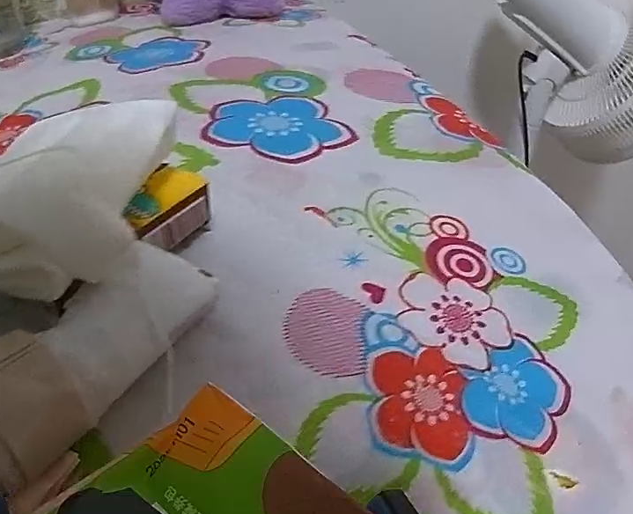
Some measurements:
Operator: Please determine how far apart the spot at (267,139) and the white fan located at (606,60) are.
Robot: about 53.0 cm
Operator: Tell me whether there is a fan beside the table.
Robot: Yes, there is.
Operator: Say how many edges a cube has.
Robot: 12 edges
Operator: For this image, determine the depth of the spot at (226,354).
Robot: about 16.3 cm
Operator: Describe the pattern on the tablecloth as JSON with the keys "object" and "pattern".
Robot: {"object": "tablecloth", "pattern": "colorful flowers, circles and leaf outlines"}
Operator: Could you estimate how far the spot at (378,91) is from the camera?
Robot: about 33.9 cm
Operator: I'd like to know which is nearer the camera: the small yellow box located at (174,205) or the white fan located at (606,60).
Robot: the small yellow box
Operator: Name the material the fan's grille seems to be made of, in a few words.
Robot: White plastic
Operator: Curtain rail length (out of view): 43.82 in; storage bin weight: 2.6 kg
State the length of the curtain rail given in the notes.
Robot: 43.82 in
